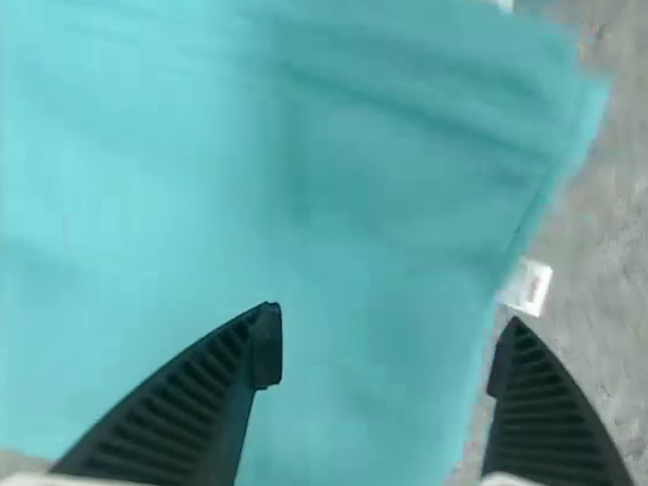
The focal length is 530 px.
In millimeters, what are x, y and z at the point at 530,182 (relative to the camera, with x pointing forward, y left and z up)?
(203, -78, 23)

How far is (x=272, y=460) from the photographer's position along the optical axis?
0.771 ft

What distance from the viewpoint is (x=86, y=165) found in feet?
0.660

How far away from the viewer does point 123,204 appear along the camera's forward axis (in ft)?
0.673

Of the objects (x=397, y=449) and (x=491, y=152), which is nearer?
(x=491, y=152)

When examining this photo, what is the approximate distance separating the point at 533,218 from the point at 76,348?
0.191m

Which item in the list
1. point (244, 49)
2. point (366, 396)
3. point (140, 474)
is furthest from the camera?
point (366, 396)

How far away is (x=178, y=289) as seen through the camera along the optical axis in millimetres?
213

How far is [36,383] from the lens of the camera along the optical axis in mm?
226

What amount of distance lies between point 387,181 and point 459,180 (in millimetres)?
27

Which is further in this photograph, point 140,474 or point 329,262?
point 329,262

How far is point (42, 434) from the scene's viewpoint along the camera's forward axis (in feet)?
0.762

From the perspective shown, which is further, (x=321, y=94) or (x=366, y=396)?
(x=366, y=396)

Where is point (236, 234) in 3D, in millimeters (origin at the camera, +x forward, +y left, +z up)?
(208, 34, 3)

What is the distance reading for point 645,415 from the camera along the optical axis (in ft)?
0.782

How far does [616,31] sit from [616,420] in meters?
0.163

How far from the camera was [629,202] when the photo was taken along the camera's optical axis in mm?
211

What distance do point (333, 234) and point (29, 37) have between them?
0.425ft

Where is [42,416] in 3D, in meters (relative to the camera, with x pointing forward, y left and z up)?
(0.230, 0.120, -0.074)

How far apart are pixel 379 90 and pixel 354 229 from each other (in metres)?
0.052

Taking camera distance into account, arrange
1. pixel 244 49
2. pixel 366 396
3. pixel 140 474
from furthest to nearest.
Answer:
pixel 366 396, pixel 244 49, pixel 140 474

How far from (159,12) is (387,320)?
143 millimetres

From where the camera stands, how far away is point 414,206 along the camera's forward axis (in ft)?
0.663
